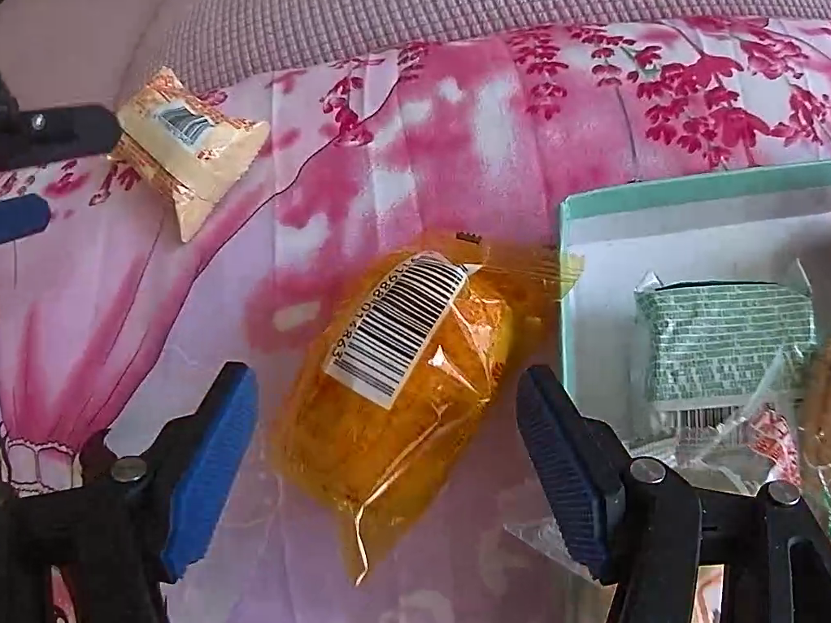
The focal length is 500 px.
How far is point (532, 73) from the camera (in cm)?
21.4
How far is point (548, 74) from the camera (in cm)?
21.1
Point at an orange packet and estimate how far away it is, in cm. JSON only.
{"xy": [406, 398], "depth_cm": 12.9}
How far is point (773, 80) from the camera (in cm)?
17.2
